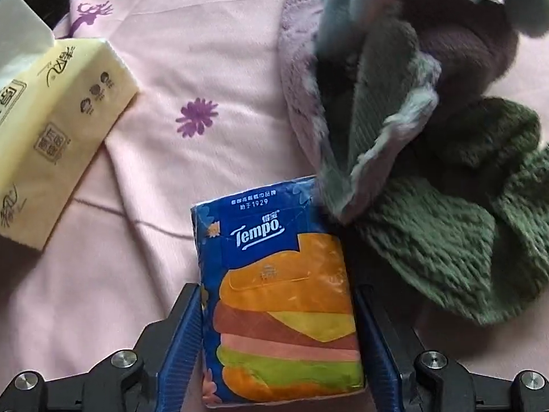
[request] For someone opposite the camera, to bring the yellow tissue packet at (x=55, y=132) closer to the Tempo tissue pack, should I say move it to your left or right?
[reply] left
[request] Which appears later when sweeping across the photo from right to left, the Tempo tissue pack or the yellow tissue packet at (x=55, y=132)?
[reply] the yellow tissue packet
